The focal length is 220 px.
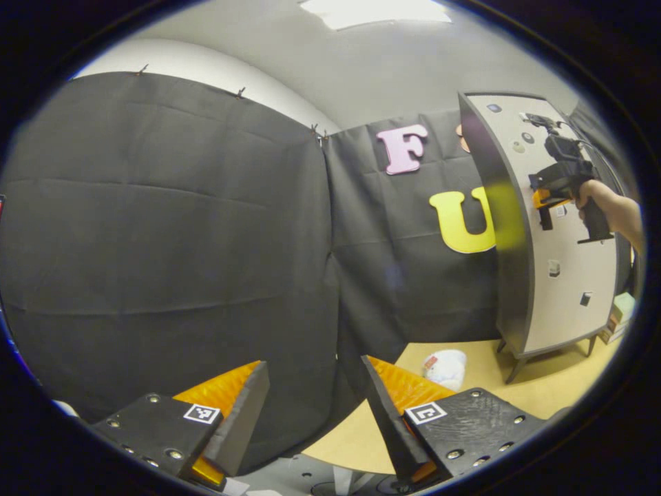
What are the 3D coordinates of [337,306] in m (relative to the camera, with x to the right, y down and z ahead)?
(0.043, 0.362, 1.156)

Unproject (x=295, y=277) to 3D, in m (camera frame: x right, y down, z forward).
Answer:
(-0.152, 0.146, 0.949)

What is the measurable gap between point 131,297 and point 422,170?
1371 millimetres

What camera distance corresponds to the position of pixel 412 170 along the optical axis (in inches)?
42.54

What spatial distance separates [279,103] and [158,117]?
5.312ft

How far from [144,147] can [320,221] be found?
934 mm

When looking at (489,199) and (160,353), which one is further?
(489,199)

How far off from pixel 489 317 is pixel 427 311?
0.334 meters

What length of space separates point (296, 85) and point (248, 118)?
70.04 inches

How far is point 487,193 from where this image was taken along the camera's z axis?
2.210ft

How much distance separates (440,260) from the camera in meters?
0.964

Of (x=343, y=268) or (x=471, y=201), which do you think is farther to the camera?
(x=343, y=268)

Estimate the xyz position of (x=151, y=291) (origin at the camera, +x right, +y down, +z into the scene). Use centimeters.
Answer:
(-49.2, 13.4, 44.9)

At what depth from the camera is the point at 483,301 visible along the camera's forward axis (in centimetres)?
83.8

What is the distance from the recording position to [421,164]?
3.473 ft

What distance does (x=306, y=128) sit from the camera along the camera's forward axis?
51.27 inches

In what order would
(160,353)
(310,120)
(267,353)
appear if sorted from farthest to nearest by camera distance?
(310,120) → (267,353) → (160,353)

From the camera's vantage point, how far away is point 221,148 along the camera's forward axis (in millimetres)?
719

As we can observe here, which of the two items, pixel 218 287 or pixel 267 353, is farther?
pixel 267 353

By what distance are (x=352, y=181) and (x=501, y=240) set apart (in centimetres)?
88.3

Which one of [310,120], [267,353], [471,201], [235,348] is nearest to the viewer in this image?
[235,348]

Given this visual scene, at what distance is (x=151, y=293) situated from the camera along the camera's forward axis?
1.472ft

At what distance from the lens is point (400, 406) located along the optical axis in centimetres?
7.4
